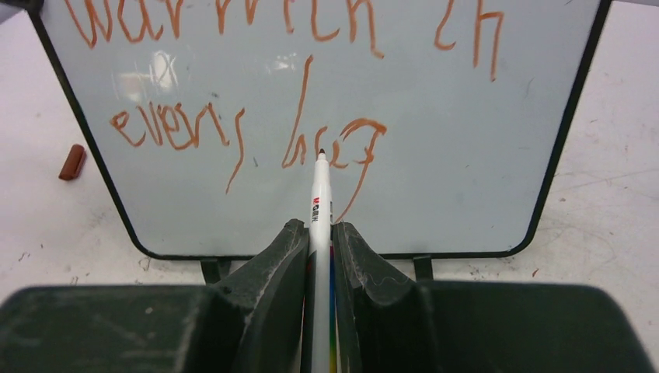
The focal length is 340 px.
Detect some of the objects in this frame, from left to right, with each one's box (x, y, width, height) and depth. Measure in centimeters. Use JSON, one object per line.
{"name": "whiteboard with black frame", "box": [33, 0, 577, 258], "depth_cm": 20.1}
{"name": "brown crayon piece", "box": [59, 144, 27, 37], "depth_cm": 33.3}

